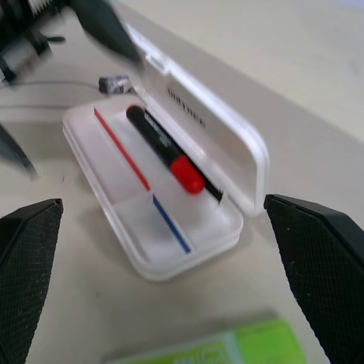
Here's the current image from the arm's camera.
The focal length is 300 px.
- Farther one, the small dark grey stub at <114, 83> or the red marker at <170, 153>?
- The small dark grey stub.
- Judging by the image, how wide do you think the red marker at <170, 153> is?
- Around 1.8 centimetres.
